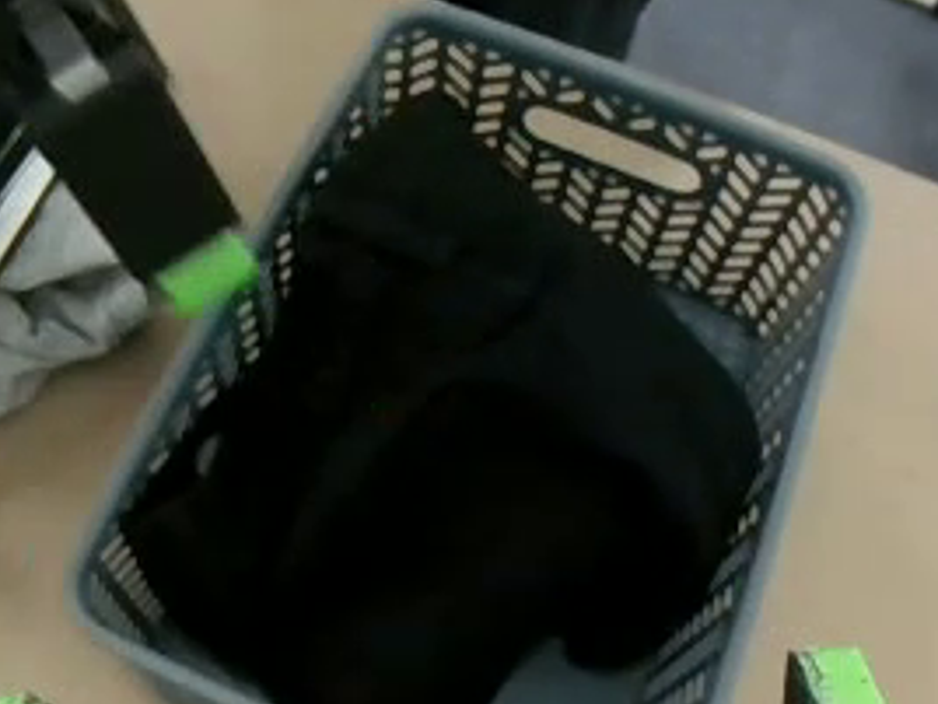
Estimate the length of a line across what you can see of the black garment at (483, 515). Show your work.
Actual size ≈ 20.5 cm
Endpoints: (273, 330), (643, 656)
Size in the image = √((643 − 273)² + (656 − 330)²) = 493 px
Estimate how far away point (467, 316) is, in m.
0.447
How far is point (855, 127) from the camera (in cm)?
187.1
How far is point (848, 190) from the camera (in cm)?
52.0
